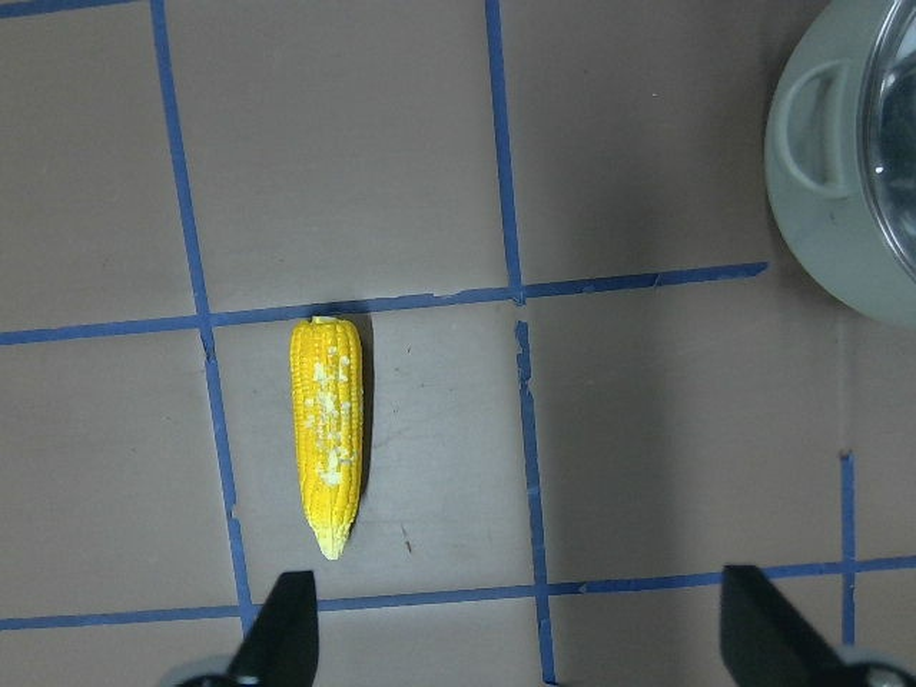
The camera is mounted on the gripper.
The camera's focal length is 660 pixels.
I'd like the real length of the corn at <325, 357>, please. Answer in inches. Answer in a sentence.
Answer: Judging from the image, the corn at <325, 357> is about 7.2 inches long.
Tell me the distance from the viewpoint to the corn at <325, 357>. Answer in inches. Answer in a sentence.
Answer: In camera coordinates, the corn at <325, 357> has a depth of 18.0 inches.
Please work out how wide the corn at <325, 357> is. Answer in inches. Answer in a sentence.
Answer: From the image, the width of the corn at <325, 357> is estimated at 1.8 inches.
